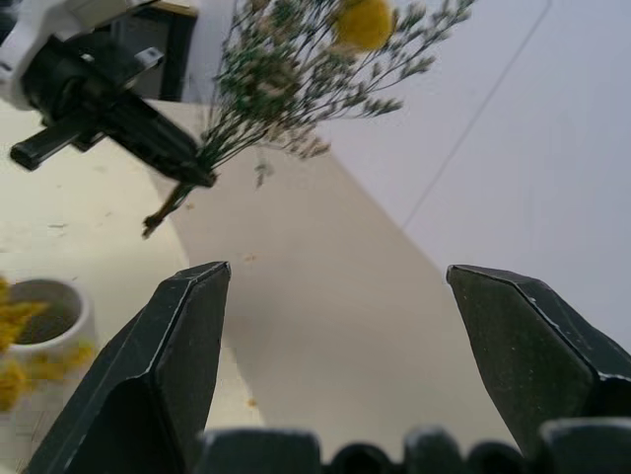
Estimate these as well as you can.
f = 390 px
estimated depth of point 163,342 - 6.3 cm.
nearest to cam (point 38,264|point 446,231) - Point 38,264.
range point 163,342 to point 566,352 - 6.5 cm.
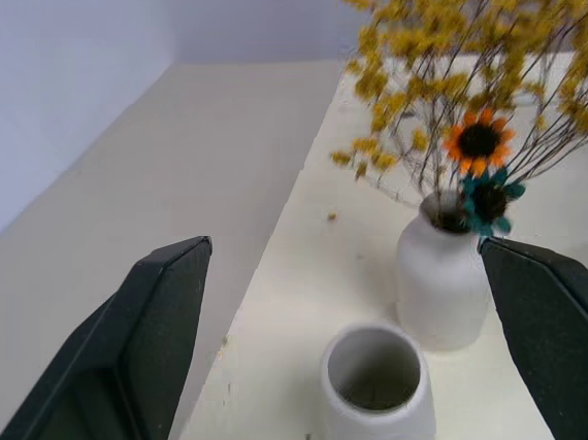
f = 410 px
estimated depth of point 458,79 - 20.9 cm.
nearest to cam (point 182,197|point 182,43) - Point 182,197.
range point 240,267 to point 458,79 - 31.0 cm.
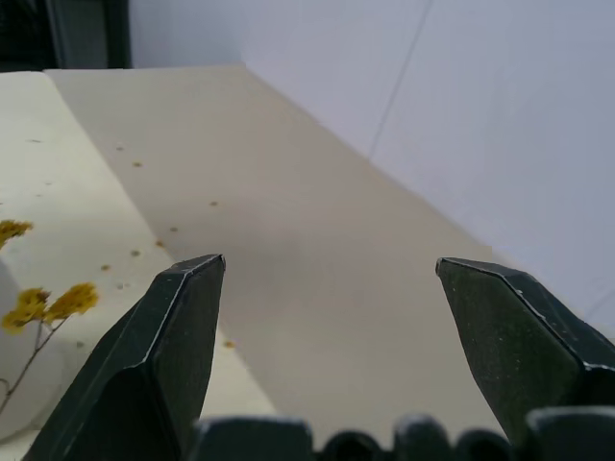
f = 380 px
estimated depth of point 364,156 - 70.0 cm.
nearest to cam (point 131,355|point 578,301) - Point 131,355.
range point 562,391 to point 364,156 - 66.4 cm.
